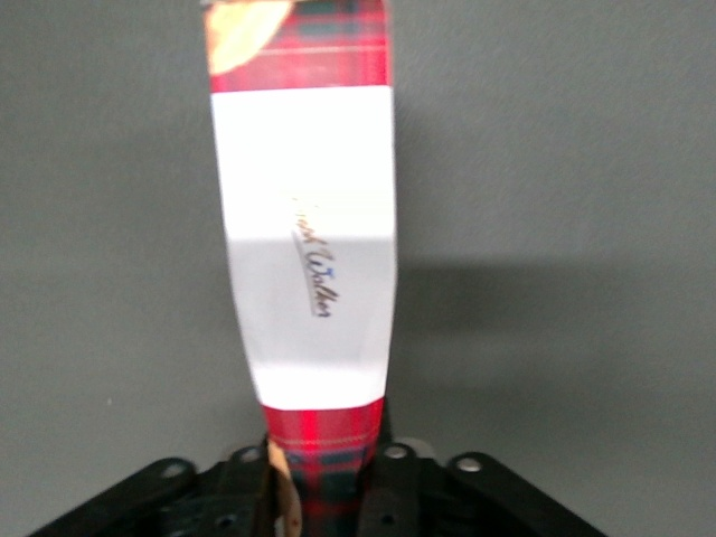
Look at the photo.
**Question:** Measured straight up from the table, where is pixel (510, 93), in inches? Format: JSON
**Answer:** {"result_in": 0}

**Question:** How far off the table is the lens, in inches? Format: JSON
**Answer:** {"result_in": 7}

